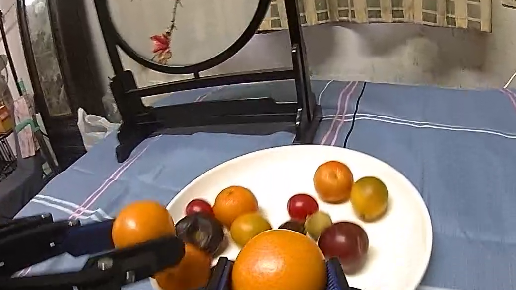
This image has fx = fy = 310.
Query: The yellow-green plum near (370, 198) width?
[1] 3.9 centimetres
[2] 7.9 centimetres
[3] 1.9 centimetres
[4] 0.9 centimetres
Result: 1
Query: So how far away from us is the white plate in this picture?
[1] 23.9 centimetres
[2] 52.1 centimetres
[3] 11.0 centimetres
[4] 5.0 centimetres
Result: 1
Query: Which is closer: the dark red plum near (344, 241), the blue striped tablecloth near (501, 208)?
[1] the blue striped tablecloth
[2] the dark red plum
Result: 2
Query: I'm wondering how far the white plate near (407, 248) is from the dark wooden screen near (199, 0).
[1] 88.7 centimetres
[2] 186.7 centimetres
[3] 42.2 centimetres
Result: 3
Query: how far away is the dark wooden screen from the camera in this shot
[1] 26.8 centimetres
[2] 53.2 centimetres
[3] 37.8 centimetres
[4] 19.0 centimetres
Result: 3
